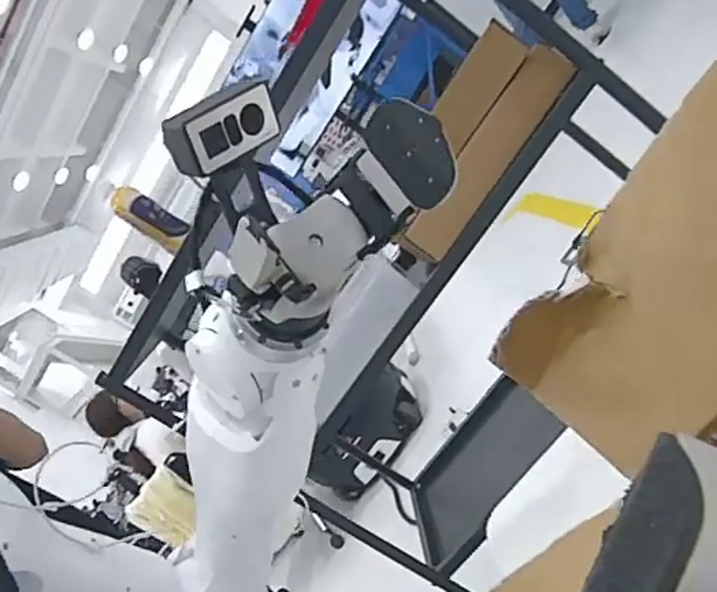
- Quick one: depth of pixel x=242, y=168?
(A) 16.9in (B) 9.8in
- A
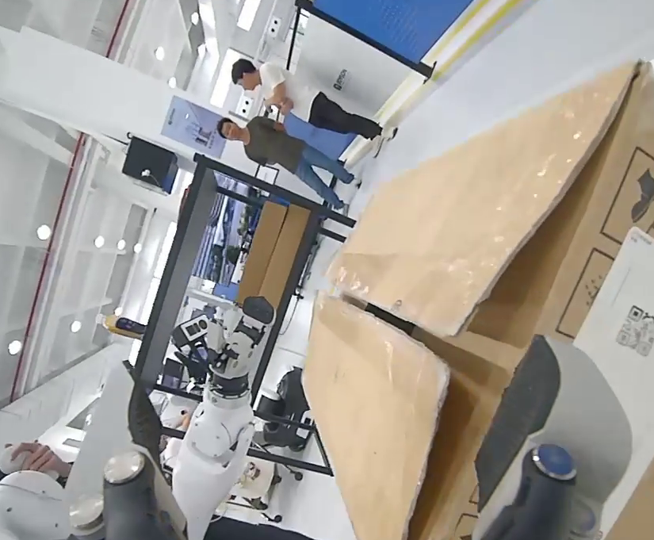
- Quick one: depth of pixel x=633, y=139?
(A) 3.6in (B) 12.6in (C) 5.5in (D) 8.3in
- C
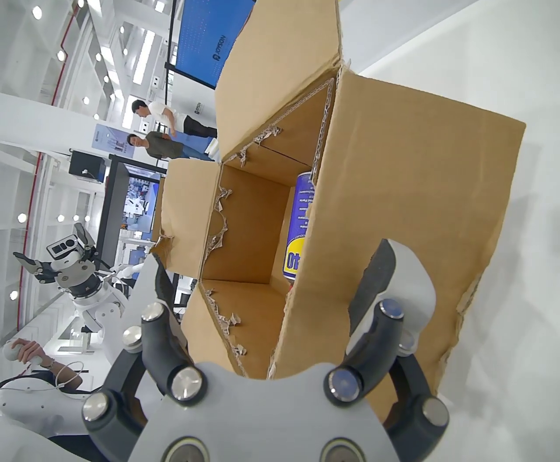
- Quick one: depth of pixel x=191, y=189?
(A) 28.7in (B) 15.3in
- B
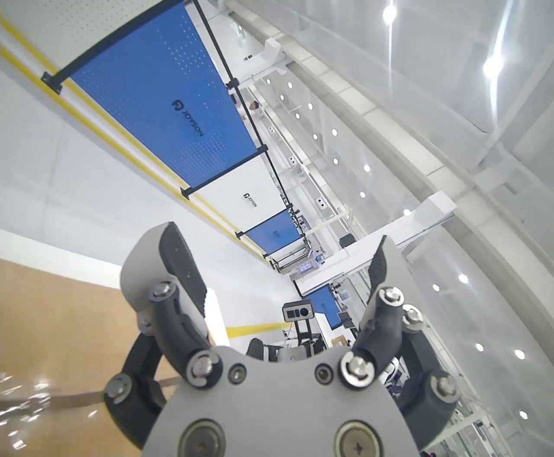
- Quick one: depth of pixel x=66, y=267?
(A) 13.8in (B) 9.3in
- A
